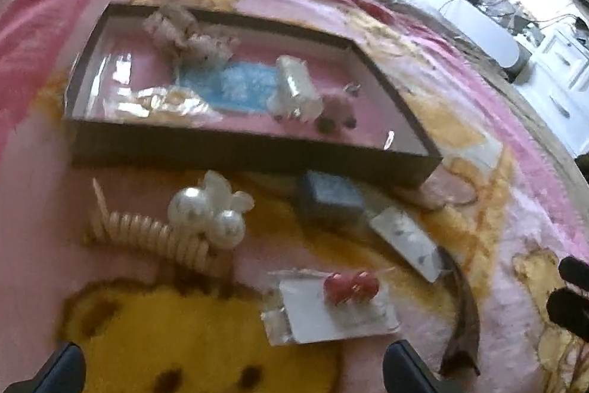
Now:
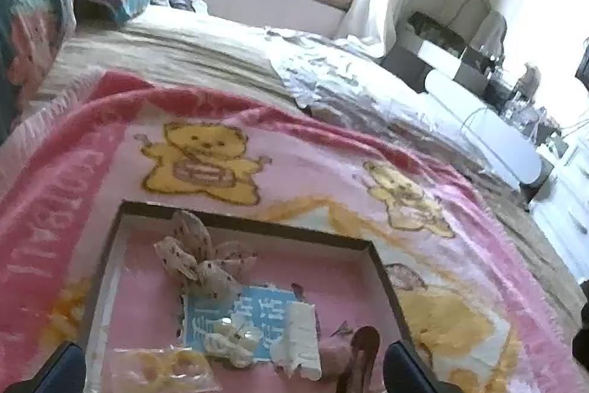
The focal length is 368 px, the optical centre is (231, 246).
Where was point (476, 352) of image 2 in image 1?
[473, 152]
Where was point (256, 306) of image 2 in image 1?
[247, 74]
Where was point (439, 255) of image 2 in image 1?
[422, 77]
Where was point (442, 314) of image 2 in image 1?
[431, 115]
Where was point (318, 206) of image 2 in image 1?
hidden
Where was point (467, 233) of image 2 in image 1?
[447, 70]
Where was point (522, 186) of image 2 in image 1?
[501, 70]
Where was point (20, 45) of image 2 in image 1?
out of view
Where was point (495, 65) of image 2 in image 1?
out of view
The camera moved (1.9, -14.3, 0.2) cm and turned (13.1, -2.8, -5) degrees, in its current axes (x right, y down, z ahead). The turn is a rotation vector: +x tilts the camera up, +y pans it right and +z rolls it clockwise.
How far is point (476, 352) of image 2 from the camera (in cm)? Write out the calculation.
Same point in image 1: (473, 152)
Lens distortion: too large to triangulate
Depth by eye ≈ 38.9 cm
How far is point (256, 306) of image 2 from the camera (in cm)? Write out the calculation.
Same point in image 1: (247, 74)
Lens distortion: too large to triangulate
Depth by eye ≈ 35.7 cm
